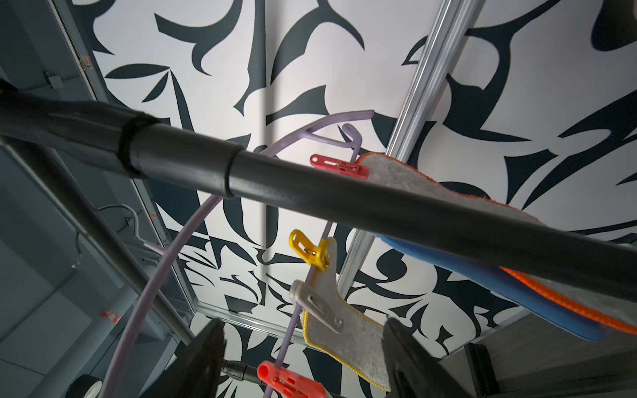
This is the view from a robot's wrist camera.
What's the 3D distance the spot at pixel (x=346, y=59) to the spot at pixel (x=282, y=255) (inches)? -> My estimate is 17.9 in.
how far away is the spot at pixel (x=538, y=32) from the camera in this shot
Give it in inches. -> About 9.8 in from the camera.
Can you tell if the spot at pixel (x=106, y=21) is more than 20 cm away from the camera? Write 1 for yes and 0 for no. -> 1
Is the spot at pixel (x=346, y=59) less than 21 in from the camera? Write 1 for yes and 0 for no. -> 1
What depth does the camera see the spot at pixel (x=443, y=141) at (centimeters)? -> Estimated at 34.2 cm.
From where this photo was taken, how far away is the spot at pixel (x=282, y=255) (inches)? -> The spot at pixel (x=282, y=255) sits about 23.9 in away.
